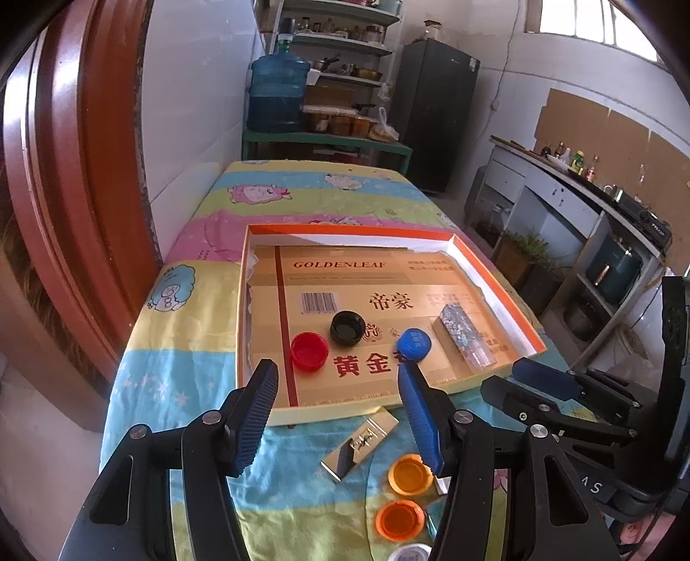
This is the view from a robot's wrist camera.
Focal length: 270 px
Query: Depth of point 139,346 from the viewer, in cm? A rough figure will do.
Result: 19 cm
Query: Estimate how far from the lens point 411,205 is. Report lengths in cm. A rough figure will do.
Result: 54 cm
Query: Of point 497,129 and point 261,188, which one is farther from the camera?
Result: point 497,129
Query: Estimate how far from the lens point 289,112 is. Report lengths in cm. A rough figure will do.
Result: 98 cm
Query: What's the distance to point 205,257 from the camera position, in cm? A rough figure will do.
Result: 29 cm
Query: So is point 311,102 further from the camera than 50 cm, would you say? Return a boolean.
Result: true
Query: Distance between point 261,188 and point 139,346 please
Report lengths in cm. A rough figure will do.
Result: 39 cm
Query: Give the 3D distance separating point 205,257 and point 311,102. Report lengths in cm. A rough figure will do.
Result: 114 cm
